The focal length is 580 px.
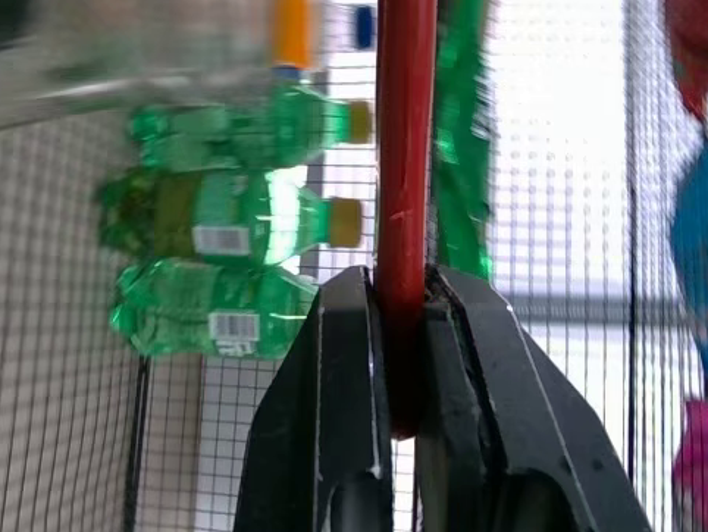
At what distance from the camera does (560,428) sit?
2.52 inches

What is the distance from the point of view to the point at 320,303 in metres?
0.082

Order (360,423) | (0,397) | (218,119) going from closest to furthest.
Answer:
(360,423) < (0,397) < (218,119)

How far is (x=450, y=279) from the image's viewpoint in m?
0.089

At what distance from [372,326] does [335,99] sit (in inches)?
12.97

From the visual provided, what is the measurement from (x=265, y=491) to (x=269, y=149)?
33.3cm

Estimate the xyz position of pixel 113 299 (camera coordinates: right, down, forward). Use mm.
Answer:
(-161, 22, 387)

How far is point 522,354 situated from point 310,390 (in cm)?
2.6

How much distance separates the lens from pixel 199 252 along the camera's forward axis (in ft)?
1.119

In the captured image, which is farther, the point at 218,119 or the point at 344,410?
the point at 218,119

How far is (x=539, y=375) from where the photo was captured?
0.069 m

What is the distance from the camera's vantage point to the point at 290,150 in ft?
1.240

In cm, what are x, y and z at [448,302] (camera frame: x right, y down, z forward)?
(1.4, 0.5, 8.4)

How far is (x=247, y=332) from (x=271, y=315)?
0.018 meters

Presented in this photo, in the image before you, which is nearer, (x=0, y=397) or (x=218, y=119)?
(x=0, y=397)

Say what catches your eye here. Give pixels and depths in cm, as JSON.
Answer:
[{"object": "red handle", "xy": [407, 100], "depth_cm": 7.7}]

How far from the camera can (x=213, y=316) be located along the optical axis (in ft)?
1.182

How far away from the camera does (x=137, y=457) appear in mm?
444
